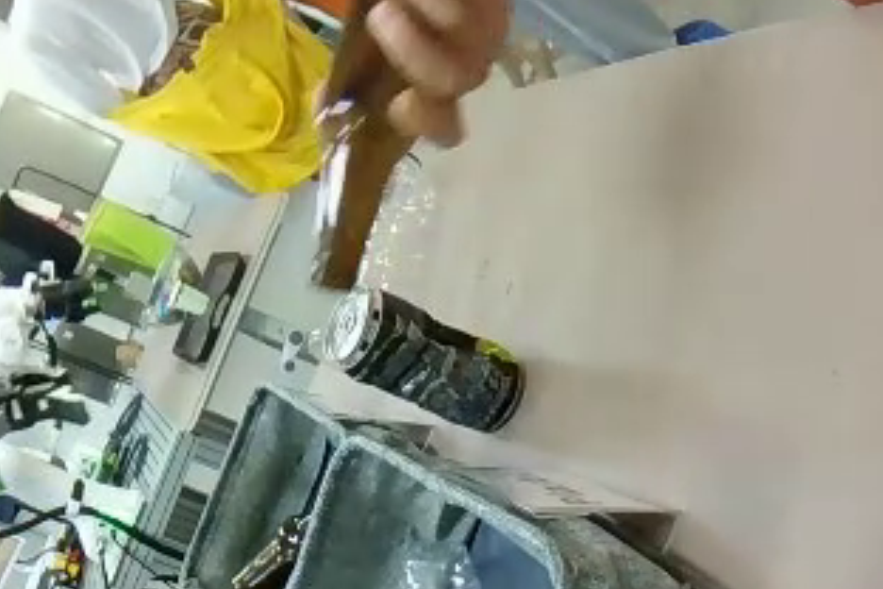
Would a ruler show the dark can as wider than 3.7 cm?
A) Yes
B) No
Answer: A
Work out how far the dark can is from the camera's viewpoint.
A) 130.3 cm
B) 63.7 cm
Answer: B
What would a ruler say the dark can is, lengthwise?
A) 13.6 cm
B) 4.8 cm
C) 22.9 cm
D) 8.1 cm
Answer: A
